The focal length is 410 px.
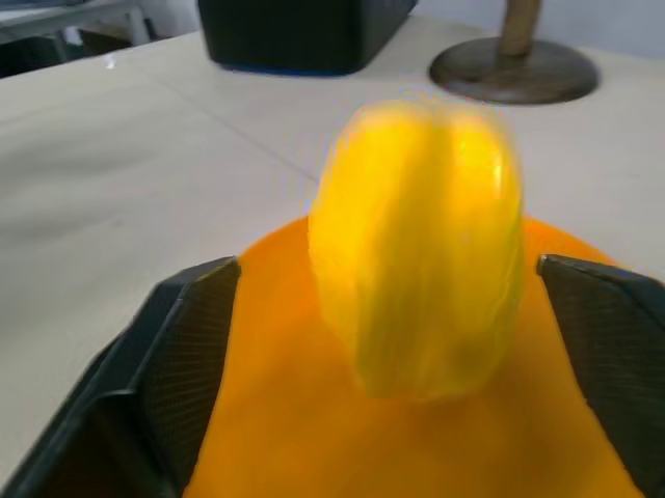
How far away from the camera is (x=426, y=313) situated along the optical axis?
0.103 m

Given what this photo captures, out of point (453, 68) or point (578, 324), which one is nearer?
point (578, 324)

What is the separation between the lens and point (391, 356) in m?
0.107

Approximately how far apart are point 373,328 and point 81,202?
10.34 inches

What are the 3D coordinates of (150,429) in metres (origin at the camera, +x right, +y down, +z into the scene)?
(-0.026, 0.026, 0.059)

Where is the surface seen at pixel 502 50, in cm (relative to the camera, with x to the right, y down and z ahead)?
(18.3, -20.6, 42.3)

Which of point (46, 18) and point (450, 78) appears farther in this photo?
point (46, 18)

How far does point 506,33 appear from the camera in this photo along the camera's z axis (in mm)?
415

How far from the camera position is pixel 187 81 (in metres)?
0.474

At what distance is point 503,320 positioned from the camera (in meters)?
0.107

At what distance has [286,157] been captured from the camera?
1.048ft

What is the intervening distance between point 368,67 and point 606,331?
439mm

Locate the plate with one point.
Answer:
(281,416)

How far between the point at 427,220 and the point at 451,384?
45 millimetres

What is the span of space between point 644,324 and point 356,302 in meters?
0.059

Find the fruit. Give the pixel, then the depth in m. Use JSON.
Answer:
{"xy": [421, 249], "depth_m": 0.101}

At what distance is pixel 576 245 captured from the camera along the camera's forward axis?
0.204m

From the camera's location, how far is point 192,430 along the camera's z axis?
7.0cm

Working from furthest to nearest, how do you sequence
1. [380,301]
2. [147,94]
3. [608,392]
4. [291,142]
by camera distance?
1. [147,94]
2. [291,142]
3. [380,301]
4. [608,392]
